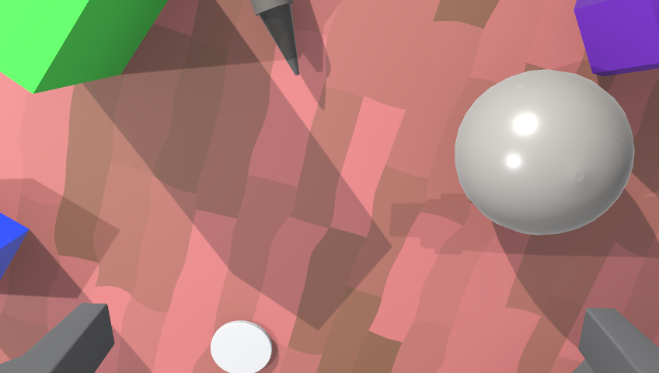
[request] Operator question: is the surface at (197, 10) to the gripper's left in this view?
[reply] Yep
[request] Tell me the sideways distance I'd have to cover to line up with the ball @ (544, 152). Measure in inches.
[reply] Best guess: 1.7 in to the right.
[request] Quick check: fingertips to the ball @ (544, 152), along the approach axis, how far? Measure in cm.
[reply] 2.3 cm or so.
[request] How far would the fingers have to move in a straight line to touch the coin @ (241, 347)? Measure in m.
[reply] About 0.082 m.
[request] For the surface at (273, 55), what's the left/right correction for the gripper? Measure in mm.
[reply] 20 mm to the left to line up with the surface at (273, 55).
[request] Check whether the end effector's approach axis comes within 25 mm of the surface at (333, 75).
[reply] Nope
